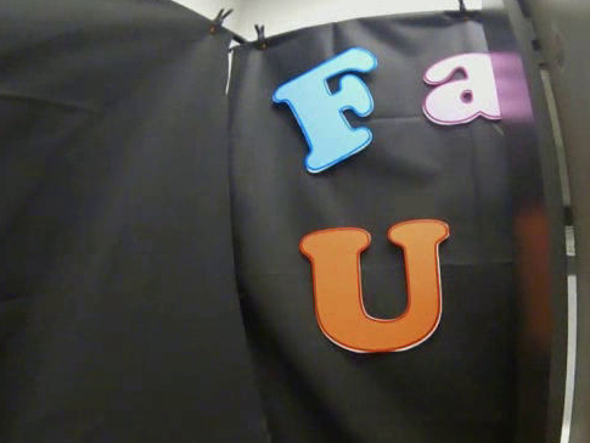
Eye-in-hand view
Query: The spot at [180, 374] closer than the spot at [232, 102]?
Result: yep
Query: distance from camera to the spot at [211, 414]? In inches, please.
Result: 26.4 inches
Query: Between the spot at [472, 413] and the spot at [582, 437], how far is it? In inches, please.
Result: 22.5 inches
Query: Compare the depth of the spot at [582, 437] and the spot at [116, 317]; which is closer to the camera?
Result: the spot at [582, 437]
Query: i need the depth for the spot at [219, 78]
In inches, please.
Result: 35.8 inches
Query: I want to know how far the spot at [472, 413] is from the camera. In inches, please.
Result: 26.4 inches
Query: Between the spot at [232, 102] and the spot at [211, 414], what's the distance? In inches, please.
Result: 31.7 inches
